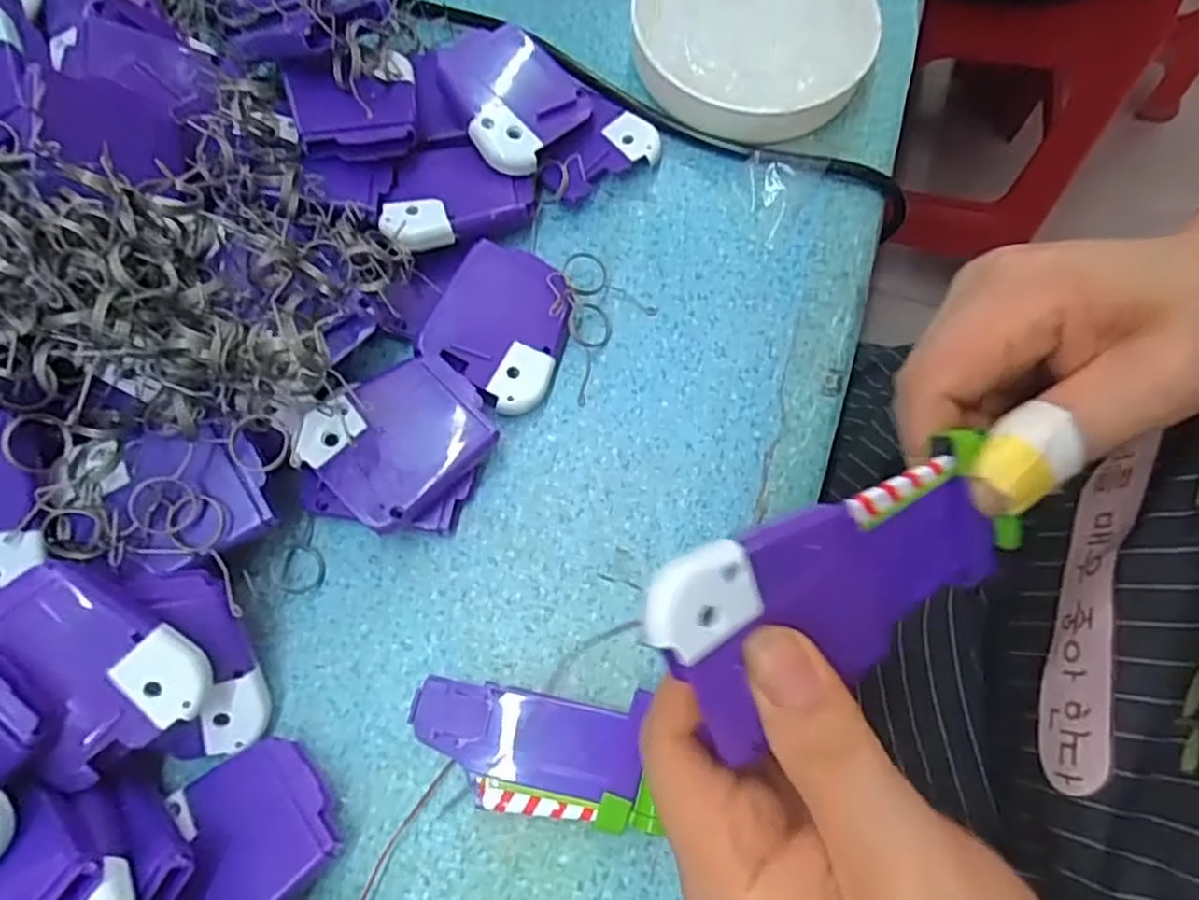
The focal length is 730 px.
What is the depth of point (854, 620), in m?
0.186
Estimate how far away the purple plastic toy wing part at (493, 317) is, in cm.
28.3
